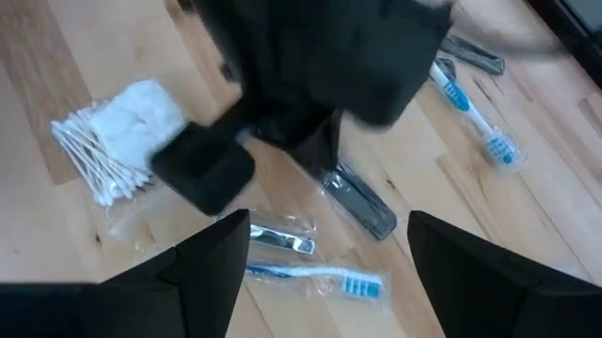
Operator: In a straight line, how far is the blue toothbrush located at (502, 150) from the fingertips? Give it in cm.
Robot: I'd put it at 25.3 cm.
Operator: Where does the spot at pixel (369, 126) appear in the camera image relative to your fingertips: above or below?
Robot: The spot at pixel (369, 126) appears above the fingertips in the camera image.
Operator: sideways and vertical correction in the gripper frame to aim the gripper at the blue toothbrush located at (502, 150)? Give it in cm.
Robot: Move the gripper 17.8 cm right and 2.7 cm down.
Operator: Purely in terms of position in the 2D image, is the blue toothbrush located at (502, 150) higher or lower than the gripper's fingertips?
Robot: The blue toothbrush located at (502, 150) is higher in the 2D image.
